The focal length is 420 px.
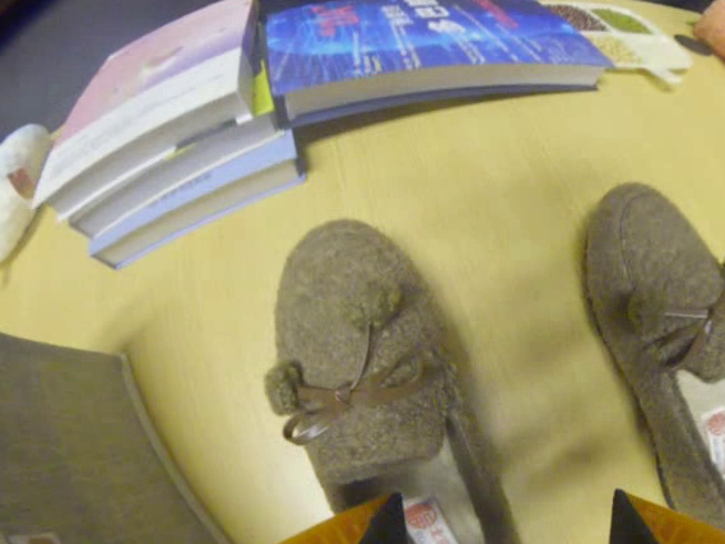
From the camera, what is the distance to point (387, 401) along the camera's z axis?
0.147 metres

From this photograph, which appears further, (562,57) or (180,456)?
(562,57)

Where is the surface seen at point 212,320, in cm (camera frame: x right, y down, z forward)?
(-10.0, 3.0, 26.0)

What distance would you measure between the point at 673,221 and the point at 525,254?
9.3cm

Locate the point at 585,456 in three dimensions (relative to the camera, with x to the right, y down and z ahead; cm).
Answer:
(11.9, 11.8, 18.7)

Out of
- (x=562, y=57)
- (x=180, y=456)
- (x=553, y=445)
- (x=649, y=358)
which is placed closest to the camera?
(x=649, y=358)

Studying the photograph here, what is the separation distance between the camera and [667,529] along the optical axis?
71 mm

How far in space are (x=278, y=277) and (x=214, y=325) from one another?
0.054m

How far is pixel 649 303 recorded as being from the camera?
0.530 ft

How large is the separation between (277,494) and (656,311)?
23.7 centimetres

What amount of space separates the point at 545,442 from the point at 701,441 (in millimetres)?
88

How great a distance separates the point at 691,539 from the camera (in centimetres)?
6.2

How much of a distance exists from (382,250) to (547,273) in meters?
0.108

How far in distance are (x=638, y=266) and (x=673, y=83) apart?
30.2cm

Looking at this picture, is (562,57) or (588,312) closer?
(588,312)

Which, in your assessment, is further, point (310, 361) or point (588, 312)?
point (588, 312)

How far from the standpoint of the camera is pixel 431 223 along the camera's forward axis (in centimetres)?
26.2

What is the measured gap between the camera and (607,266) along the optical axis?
19.0cm

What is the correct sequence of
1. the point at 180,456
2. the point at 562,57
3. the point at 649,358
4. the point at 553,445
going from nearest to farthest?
the point at 649,358, the point at 553,445, the point at 180,456, the point at 562,57

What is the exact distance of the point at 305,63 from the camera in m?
0.255

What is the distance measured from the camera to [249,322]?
255 mm

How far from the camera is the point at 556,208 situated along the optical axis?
0.836 feet

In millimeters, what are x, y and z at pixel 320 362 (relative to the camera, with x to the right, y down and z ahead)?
(-19, 42, 174)
